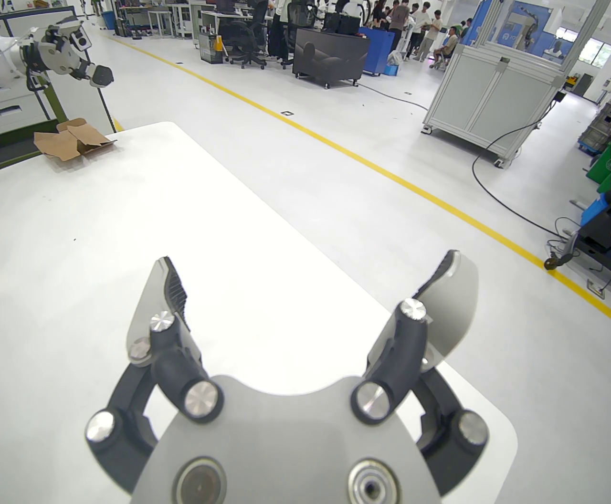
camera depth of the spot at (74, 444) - 20.2 cm.
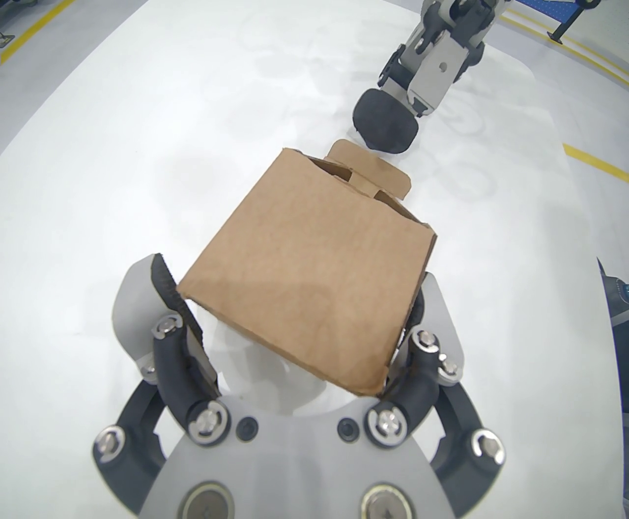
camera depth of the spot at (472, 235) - 21.2 cm.
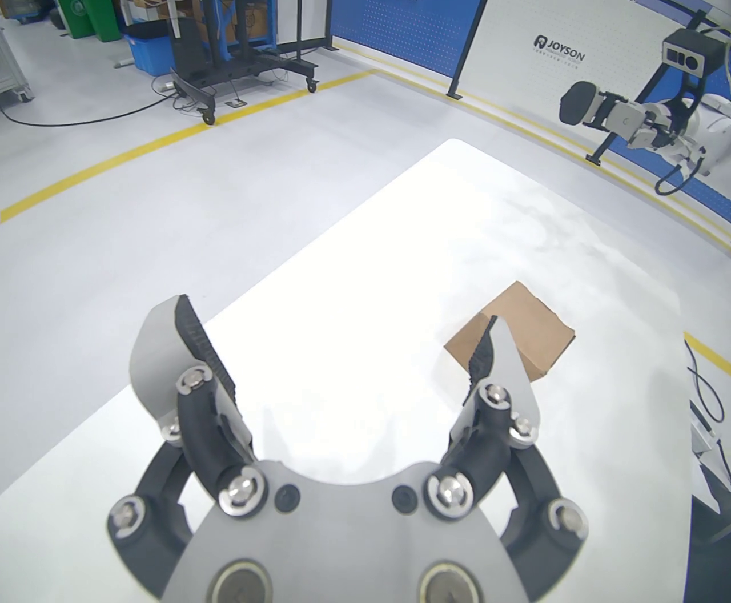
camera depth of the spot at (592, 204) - 186.3 cm.
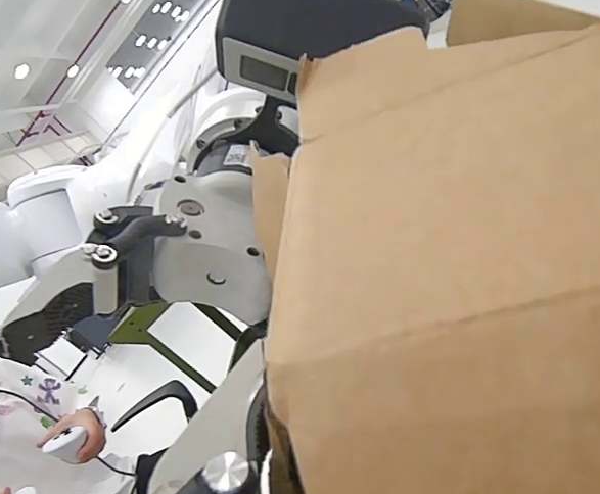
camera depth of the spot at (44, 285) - 18.1 cm.
